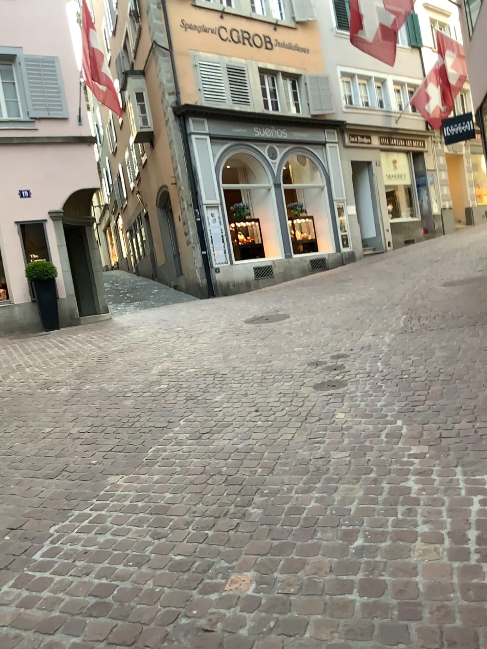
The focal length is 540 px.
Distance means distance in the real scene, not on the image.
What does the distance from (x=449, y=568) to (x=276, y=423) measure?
1948 millimetres

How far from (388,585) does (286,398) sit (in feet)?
8.09

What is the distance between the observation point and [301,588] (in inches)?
78.2

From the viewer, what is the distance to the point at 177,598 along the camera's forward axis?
81.9 inches

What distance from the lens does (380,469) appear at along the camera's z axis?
281cm

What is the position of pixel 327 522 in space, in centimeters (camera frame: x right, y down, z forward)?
(38, 91, 240)

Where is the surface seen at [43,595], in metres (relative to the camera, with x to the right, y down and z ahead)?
(-0.82, 1.15, 2.23)

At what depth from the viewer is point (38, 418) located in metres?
4.69

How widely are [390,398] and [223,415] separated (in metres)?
1.26

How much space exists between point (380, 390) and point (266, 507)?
1777 mm

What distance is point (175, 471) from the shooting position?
10.6ft

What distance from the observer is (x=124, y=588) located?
86.6 inches

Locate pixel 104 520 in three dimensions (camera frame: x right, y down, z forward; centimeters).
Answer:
(-71, 105, 279)

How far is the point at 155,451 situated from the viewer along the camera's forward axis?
361 centimetres

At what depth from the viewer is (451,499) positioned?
238 centimetres

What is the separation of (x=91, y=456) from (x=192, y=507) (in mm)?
1181

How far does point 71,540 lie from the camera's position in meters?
2.64
